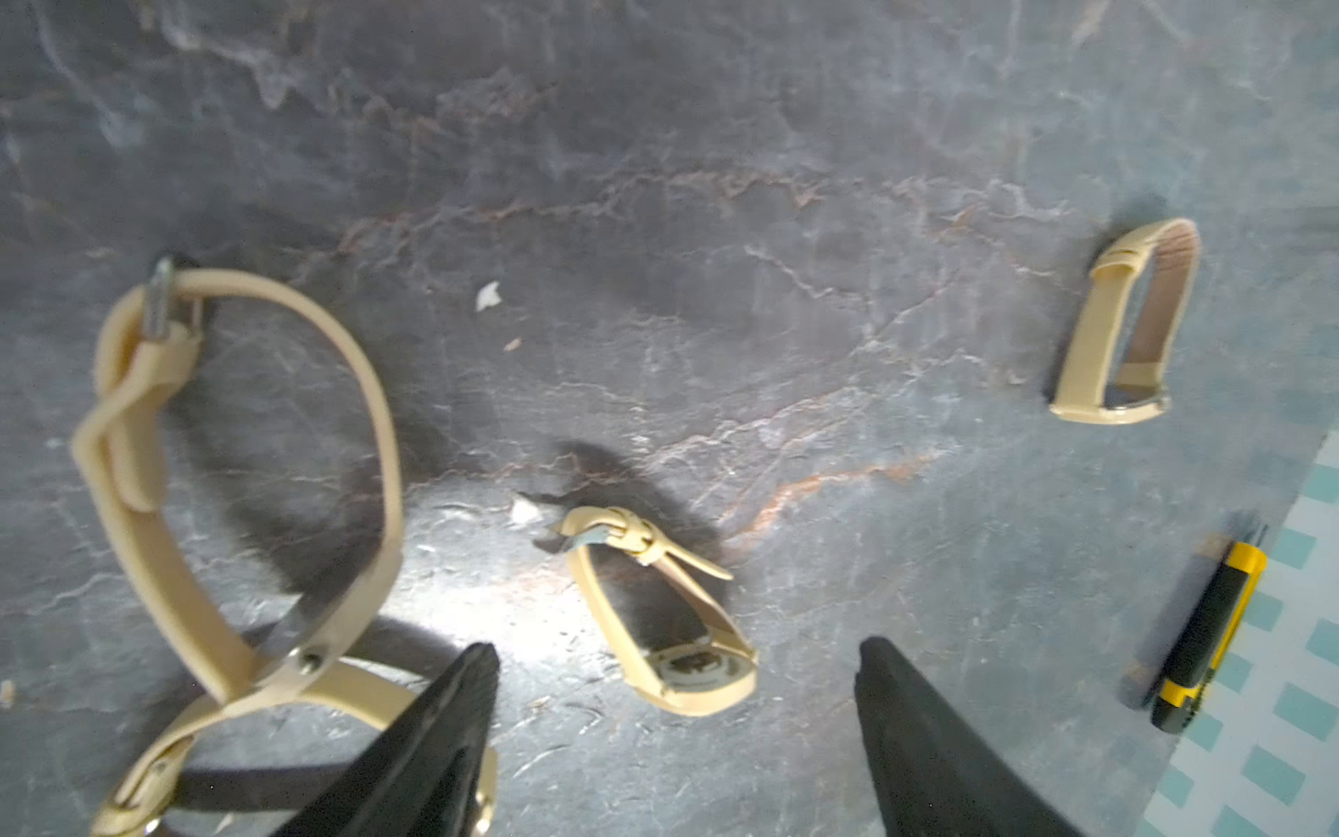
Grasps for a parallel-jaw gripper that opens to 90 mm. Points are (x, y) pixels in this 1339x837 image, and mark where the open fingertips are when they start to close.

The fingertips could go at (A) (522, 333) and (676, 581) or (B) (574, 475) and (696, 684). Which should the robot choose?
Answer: B

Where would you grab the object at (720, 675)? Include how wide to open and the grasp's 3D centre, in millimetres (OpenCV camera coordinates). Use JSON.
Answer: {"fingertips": [[572, 652], [736, 525]], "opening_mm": 61, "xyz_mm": [-5, 52, 145]}

